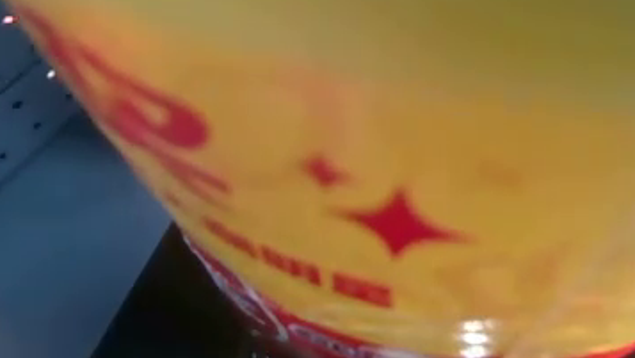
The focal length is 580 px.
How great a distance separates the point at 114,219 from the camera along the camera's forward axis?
33.8cm

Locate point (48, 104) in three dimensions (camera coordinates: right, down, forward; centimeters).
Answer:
(-15.4, -4.4, 34.3)

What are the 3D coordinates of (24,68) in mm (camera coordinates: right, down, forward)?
(-153, -58, 311)

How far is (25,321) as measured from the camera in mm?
314

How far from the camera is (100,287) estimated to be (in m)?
0.32

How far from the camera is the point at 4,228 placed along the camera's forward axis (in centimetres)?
33.3

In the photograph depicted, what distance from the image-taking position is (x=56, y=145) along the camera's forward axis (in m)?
0.36

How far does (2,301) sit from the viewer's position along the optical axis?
0.32 meters

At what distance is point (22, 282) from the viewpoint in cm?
32.1

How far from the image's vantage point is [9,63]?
30.2 centimetres

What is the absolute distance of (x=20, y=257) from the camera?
327 millimetres
